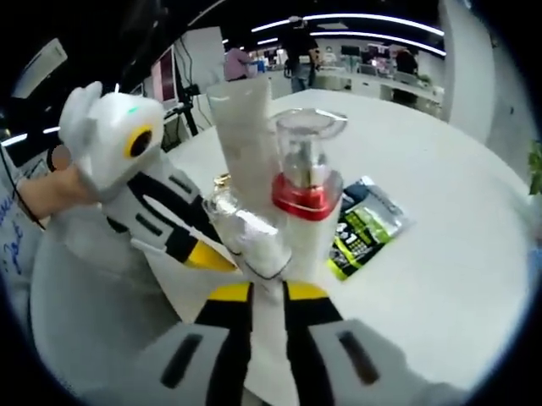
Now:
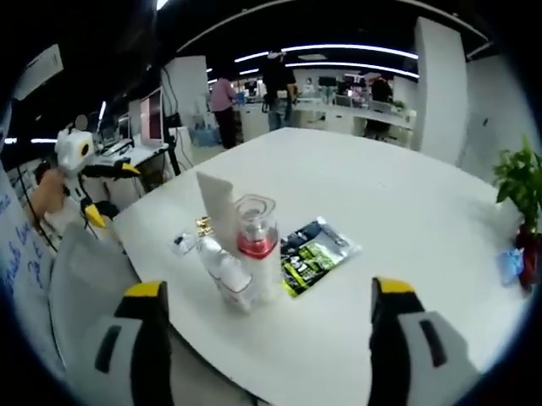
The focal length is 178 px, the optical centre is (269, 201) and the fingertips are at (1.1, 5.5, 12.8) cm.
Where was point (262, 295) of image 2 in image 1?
[304, 277]
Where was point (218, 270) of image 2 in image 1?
[239, 242]
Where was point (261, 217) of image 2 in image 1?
[320, 142]
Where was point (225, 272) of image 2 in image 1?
[251, 247]
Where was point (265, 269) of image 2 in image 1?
[318, 237]
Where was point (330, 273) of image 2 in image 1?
[385, 247]
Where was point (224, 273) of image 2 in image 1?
[249, 248]
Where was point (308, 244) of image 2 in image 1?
[356, 208]
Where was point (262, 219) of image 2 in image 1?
[322, 148]
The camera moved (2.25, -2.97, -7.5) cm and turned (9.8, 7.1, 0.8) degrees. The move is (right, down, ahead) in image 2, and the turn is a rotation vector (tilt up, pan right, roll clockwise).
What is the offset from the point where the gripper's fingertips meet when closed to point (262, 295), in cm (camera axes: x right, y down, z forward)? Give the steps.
In image 1: (304, 277)
Lens distortion: too large to triangulate
Estimated depth ≈ 21.9 cm
Right of the camera ≈ -1.0 cm
Down from the camera ≈ 12.8 cm
Offset = (right, down, depth) - fingertips = (-1.0, 12.8, 21.9) - (1.1, 5.5, 12.8) = (-2.1, 7.3, 9.1) cm
Is that point where the fingertips would close? no
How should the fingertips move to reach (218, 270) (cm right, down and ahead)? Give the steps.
In image 1: (239, 242)
Lens distortion: small
With the camera's turn undone = (239, 242) rotated by (-9.8, -7.1, -0.8) degrees = (214, 278)
Disparity in y = 278 - 270 = 8 px, too small to triangulate
Estimated depth ≈ 16.8 cm
Right of the camera ≈ -5.2 cm
Down from the camera ≈ 7.0 cm
Offset = (right, down, depth) - fingertips = (-5.2, 7.0, 16.8) - (1.1, 5.5, 12.8) = (-6.3, 1.5, 4.0) cm
Is that point where the fingertips would close? no
